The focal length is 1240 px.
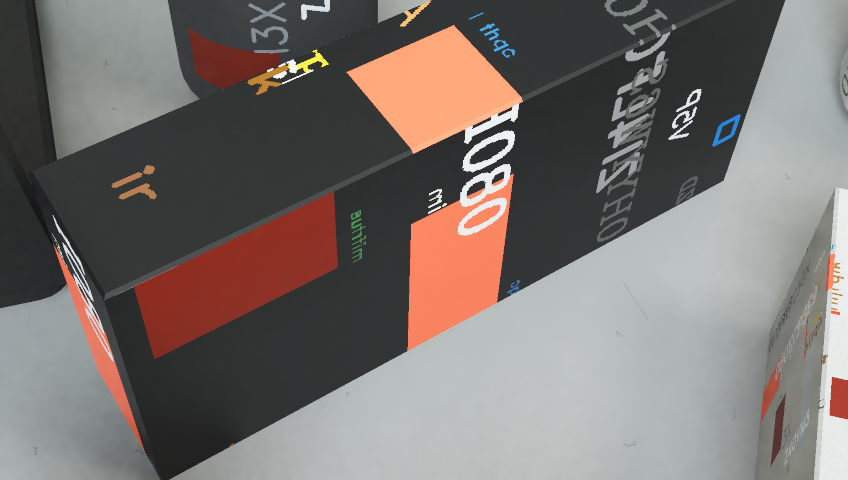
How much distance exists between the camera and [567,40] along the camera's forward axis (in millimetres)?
289

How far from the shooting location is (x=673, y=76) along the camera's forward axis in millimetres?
309

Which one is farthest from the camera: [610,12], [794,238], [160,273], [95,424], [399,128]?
[794,238]

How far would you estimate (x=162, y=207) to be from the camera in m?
0.256

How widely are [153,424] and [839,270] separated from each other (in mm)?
158

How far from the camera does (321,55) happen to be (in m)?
0.284

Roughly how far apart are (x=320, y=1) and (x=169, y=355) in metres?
0.117

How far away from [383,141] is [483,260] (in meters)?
0.063

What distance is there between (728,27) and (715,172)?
6.6cm

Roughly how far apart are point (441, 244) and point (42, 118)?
0.137 m

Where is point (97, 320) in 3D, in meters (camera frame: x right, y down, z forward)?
(-0.071, 0.018, 0.271)

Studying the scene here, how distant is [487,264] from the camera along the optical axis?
323mm

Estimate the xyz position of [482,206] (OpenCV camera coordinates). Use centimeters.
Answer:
(1.4, -0.8, 30.1)

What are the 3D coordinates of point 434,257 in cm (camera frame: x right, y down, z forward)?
(0.3, 0.4, 30.5)

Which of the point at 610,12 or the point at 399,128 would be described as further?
the point at 610,12

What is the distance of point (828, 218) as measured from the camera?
290mm

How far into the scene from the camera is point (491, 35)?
0.289 metres

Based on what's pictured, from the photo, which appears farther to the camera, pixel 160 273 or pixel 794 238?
pixel 794 238

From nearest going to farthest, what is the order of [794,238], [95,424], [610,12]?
[610,12]
[95,424]
[794,238]

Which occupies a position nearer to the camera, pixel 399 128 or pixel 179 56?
pixel 399 128

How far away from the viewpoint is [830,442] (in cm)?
24.9

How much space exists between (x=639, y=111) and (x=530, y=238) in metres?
0.044

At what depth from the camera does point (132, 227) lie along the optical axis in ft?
0.830
